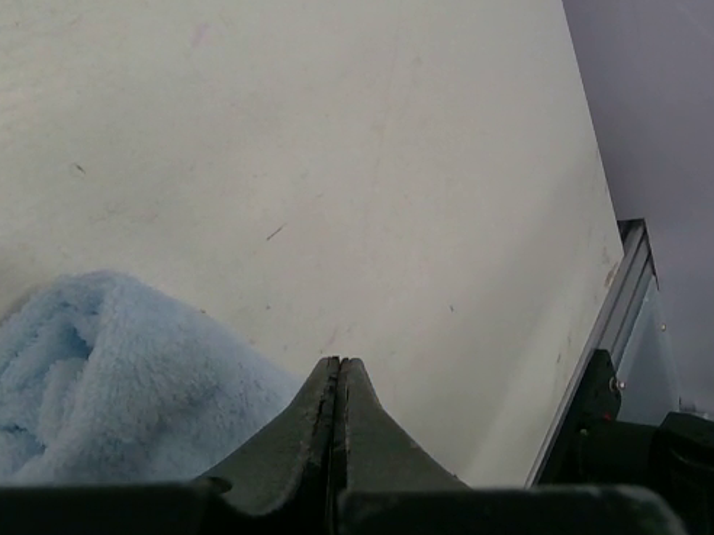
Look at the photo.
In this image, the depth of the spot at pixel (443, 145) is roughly 34.2 cm.
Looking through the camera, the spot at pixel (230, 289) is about 22.4 cm away.
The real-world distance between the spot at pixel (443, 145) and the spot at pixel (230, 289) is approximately 17.6 cm.
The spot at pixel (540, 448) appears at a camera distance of 43.1 cm.
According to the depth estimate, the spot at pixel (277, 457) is 8.4 cm from the camera.
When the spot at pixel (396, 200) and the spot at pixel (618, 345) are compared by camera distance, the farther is the spot at pixel (618, 345).
